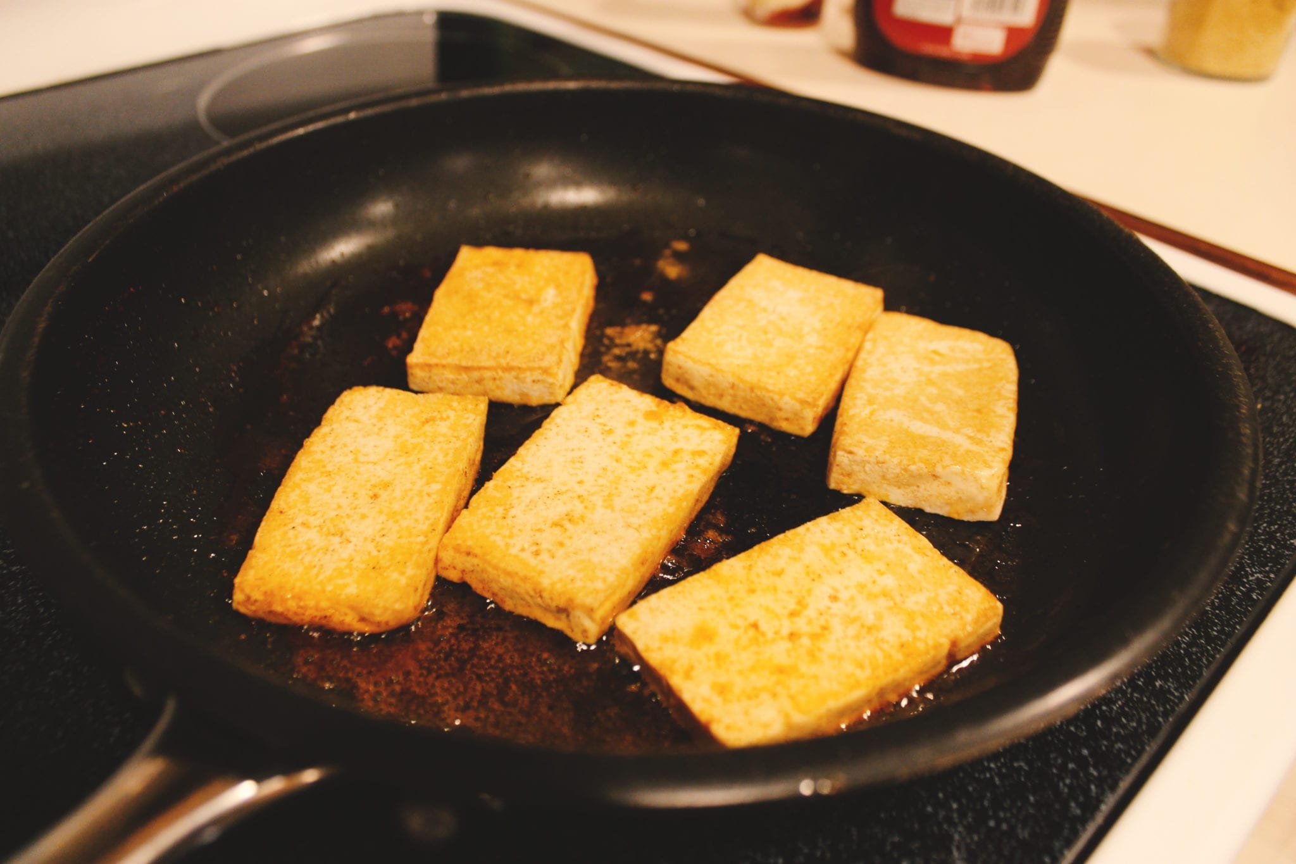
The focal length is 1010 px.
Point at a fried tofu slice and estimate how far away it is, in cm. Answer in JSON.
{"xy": [809, 628], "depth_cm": 20.8}
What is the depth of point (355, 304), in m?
0.30
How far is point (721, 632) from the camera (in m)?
0.21
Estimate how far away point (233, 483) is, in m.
0.25
